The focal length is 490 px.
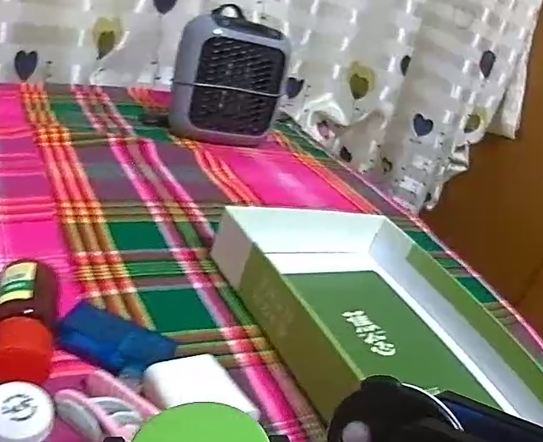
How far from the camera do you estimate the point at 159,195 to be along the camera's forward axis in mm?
372

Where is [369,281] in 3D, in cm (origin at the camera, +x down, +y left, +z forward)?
(4.2, -7.2, 35.5)

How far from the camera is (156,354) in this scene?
0.678 feet

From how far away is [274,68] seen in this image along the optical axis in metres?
0.497

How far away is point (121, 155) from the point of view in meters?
0.420

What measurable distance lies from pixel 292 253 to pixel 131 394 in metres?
0.187

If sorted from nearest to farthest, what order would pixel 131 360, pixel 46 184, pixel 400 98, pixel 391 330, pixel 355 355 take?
pixel 131 360, pixel 355 355, pixel 391 330, pixel 46 184, pixel 400 98

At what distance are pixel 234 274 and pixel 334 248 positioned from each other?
10.7cm

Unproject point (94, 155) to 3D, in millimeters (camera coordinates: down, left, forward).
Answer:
(-61, 149, 405)

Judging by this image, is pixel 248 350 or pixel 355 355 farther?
pixel 355 355

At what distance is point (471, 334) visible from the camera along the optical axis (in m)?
0.312

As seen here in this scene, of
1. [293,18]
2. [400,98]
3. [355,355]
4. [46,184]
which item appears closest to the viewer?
[355,355]

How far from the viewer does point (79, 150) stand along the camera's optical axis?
40.6cm

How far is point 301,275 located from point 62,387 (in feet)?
0.591

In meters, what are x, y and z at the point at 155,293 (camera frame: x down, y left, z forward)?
(0.039, 0.064, 0.266)

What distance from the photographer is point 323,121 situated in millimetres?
1012

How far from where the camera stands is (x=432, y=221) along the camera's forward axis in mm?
1220

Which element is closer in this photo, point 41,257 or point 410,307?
point 41,257

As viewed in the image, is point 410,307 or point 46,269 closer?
point 46,269

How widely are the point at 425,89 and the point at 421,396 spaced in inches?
39.32

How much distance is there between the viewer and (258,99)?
0.504 meters

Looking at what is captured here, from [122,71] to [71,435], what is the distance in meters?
0.672

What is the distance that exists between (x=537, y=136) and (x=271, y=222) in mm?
921
